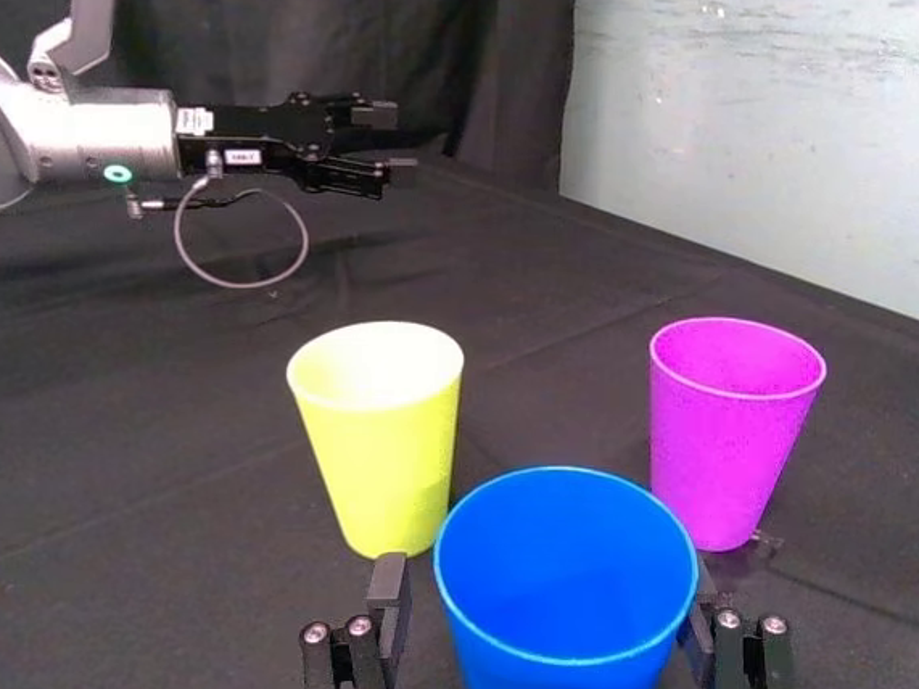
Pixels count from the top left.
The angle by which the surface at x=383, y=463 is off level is 81°.
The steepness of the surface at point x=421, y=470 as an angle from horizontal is 82°.
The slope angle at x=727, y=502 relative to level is 83°.
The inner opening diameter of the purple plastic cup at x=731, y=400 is 63 mm.
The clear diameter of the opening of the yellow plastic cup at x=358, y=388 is 60 mm.
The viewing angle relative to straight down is 61°.
